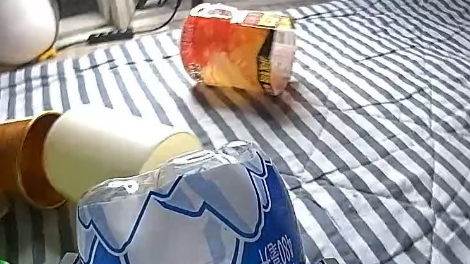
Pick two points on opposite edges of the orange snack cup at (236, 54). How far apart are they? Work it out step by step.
Real span ≈ 7.9 cm
Edge pixels: (231, 91), (243, 10)
Span in pixels = sqrt((243 - 231)^2 + (91 - 10)^2) = 82 px
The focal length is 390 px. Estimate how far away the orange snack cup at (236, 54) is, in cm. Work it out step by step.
Depth = focal length * real span / span in pixels = 390 * 7.9 / 82 = 37.6 cm
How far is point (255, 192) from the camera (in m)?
0.09
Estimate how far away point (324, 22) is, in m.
0.52
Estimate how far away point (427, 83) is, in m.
0.38
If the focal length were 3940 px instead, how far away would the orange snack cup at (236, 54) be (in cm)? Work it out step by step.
Depth = focal length * real span / span in pixels = 3940 * 7.9 / 82 = 379.6 cm
